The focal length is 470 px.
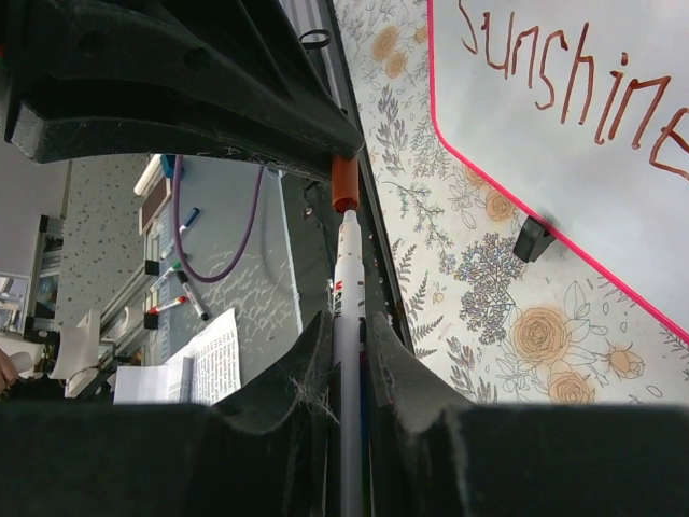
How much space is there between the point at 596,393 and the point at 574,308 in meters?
0.055

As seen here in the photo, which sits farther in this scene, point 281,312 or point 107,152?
point 281,312

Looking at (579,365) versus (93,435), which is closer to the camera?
(93,435)

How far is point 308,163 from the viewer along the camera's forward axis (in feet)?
0.658

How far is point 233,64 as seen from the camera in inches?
6.21

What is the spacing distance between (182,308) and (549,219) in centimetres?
61.1

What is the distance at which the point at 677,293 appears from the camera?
0.740ft

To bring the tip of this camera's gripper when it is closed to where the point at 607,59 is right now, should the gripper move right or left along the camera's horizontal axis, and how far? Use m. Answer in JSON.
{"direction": "right", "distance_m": 0.117}

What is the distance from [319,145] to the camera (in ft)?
0.631

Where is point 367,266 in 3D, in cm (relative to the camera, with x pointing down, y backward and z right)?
(0.8, -45.7, 2.3)

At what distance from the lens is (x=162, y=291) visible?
0.830m

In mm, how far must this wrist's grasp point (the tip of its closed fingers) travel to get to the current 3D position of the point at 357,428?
49

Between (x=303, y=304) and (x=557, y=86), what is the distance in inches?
13.47

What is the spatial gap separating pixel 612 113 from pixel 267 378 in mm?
211

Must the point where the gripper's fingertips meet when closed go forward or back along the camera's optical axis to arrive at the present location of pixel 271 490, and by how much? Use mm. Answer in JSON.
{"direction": "back", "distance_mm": 94}

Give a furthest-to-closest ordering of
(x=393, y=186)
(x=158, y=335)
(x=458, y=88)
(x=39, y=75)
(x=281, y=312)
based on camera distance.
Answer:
(x=158, y=335) > (x=281, y=312) > (x=393, y=186) > (x=458, y=88) > (x=39, y=75)

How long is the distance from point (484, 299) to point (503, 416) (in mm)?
337

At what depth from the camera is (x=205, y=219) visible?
0.758 meters

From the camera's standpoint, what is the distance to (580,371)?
0.293 metres

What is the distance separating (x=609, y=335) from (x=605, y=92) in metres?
0.150

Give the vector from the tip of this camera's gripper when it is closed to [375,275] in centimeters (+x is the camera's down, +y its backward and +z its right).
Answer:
(-0.4, -29.7, 2.8)

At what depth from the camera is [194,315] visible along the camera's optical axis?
0.717 metres

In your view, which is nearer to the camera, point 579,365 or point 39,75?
point 39,75

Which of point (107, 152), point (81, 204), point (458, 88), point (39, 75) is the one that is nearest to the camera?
point (39, 75)

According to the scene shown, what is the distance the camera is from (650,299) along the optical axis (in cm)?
24.4

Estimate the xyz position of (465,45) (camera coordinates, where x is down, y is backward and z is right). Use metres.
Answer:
(-0.136, -0.297, 0.077)

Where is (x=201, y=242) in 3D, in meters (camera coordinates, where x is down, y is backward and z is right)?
(-0.025, -0.749, -0.228)
